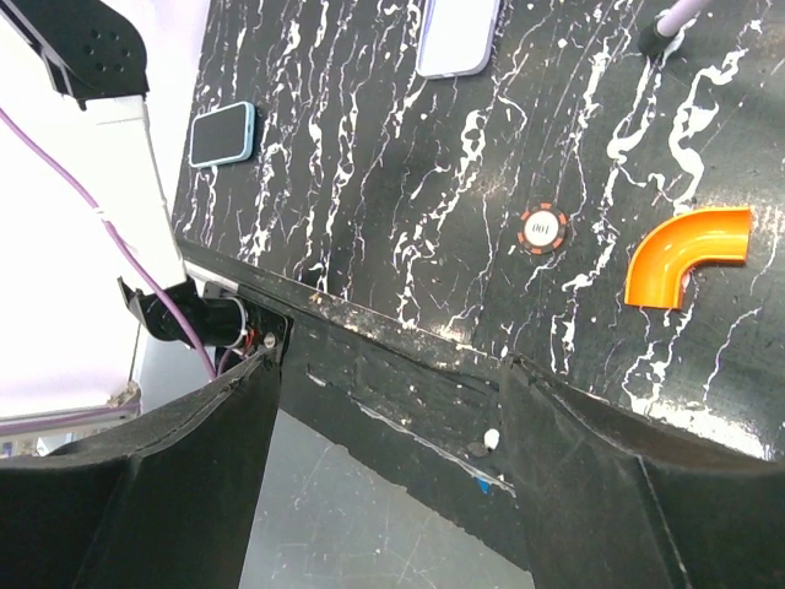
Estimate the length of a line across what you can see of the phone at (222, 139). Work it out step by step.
Actual size ≈ 8.1 cm
Edges: (222, 107), (222, 163)
Size in pixels = 163 - 107 = 56 px
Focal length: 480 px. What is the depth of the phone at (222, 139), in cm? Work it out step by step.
Depth = focal length * actual size / size in pixels = 480 * 8.1 / 56 = 69.4 cm
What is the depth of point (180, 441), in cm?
8.1
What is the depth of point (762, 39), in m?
0.29
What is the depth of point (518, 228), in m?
0.39
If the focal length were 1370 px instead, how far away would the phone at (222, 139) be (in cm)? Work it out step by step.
Depth = focal length * actual size / size in pixels = 1370 * 8.1 / 56 = 198.2 cm
